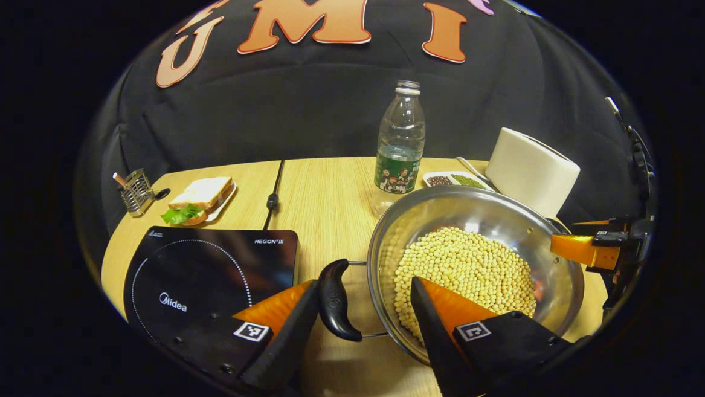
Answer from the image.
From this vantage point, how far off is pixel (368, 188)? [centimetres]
38.8
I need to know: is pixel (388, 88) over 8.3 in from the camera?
Yes
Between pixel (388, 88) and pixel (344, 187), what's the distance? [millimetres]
332
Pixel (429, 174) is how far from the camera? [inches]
16.2
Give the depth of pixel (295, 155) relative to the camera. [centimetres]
54.2
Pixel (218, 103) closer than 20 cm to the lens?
No
